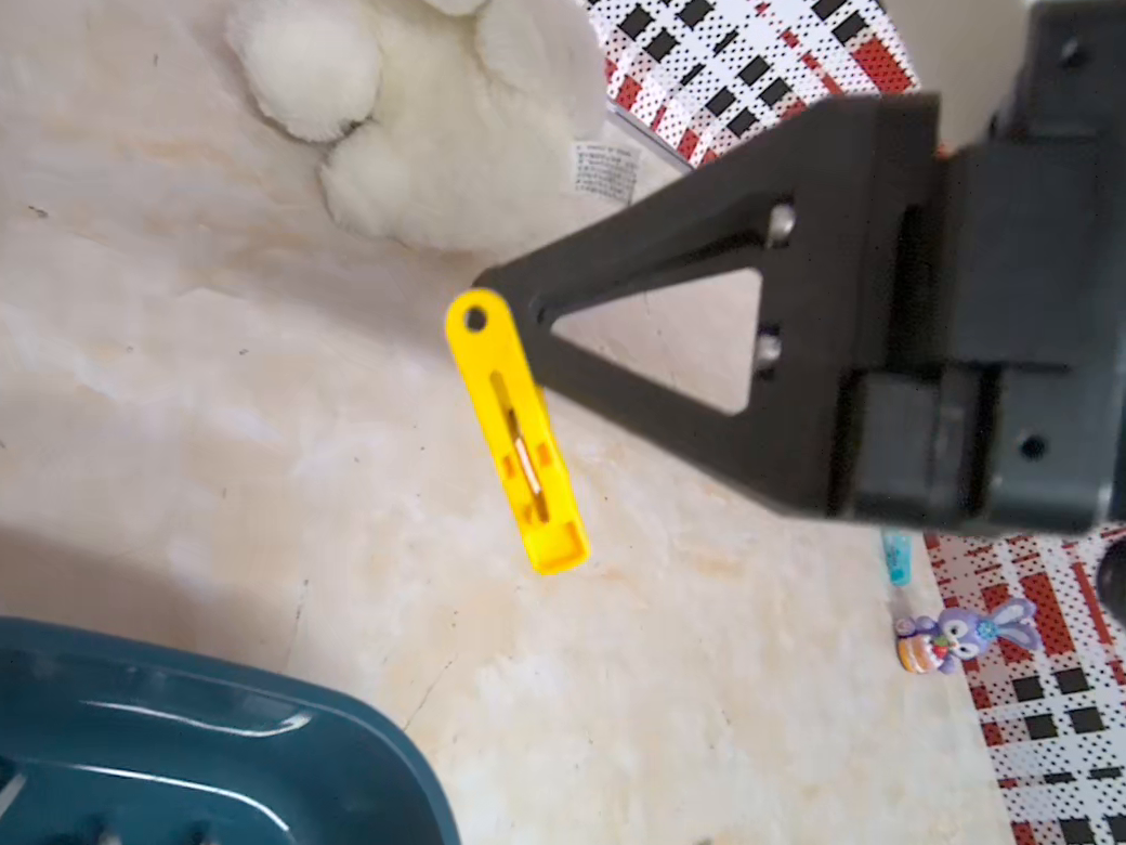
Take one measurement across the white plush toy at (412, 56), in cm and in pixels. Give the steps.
True size ≈ 14.7 cm
Endpoints: (236, 56), (603, 56)
Apparent size = 603 - 236 = 367 px
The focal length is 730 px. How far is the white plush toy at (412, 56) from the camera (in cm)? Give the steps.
Depth = focal length * true size / apparent size = 730 * 14.7 / 367 = 29.2 cm
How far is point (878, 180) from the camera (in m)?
0.11
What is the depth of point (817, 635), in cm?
48.7
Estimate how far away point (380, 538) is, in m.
0.29
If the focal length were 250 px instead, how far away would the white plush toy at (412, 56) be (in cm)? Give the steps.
Depth = focal length * true size / apparent size = 250 * 14.7 / 367 = 10.0 cm
